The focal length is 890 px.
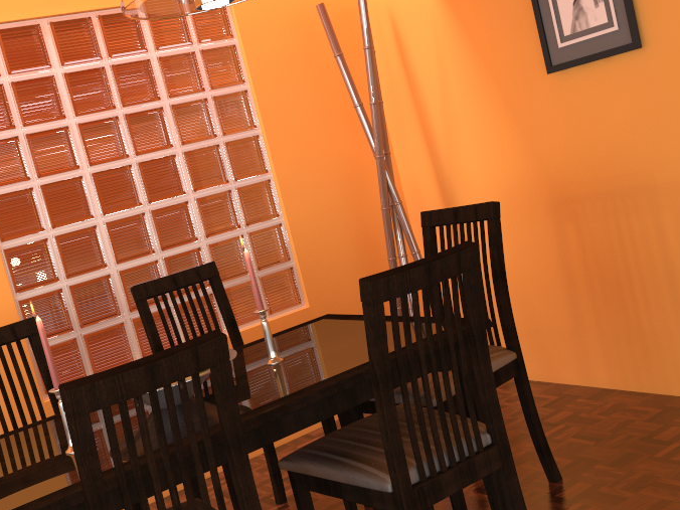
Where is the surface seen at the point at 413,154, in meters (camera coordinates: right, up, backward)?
(0.30, 0.41, -3.67)

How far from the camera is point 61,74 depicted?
3.01 metres

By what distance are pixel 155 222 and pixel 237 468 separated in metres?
1.80

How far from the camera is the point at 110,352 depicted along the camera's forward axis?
10.0ft

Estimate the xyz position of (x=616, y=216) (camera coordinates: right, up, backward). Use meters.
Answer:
(0.89, 0.12, -2.95)

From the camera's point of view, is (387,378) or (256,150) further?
(256,150)

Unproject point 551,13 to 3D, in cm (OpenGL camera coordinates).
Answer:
(68, 77, -291)

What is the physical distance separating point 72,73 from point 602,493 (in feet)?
7.00

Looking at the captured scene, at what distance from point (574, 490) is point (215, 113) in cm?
183

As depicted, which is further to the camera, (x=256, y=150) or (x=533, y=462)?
(x=256, y=150)

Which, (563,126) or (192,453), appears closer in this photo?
(192,453)

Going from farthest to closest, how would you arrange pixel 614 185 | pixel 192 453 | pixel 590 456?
pixel 614 185
pixel 590 456
pixel 192 453

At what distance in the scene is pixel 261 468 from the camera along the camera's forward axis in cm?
320

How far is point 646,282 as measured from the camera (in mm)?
2922

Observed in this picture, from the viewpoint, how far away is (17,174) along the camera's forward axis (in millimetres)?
2913

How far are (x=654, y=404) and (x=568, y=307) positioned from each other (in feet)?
1.52

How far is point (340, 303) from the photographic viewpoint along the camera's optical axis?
141 inches

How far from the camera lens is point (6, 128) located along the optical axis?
289 cm

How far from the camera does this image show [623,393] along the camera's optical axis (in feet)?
10.1

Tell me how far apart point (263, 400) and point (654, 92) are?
1.61m

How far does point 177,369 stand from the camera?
140 cm

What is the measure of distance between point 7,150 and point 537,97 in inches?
70.3

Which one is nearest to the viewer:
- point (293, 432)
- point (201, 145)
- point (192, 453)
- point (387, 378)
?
point (192, 453)
